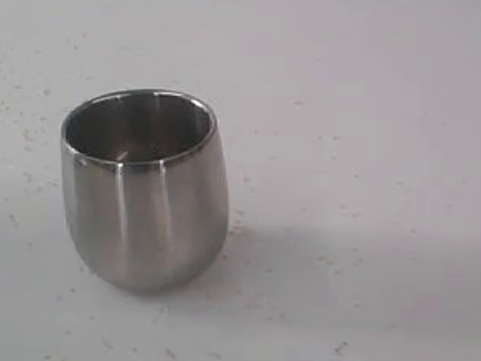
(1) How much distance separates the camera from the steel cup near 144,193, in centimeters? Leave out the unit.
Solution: 35.2
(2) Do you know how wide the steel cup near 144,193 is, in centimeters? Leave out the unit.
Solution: 7.3
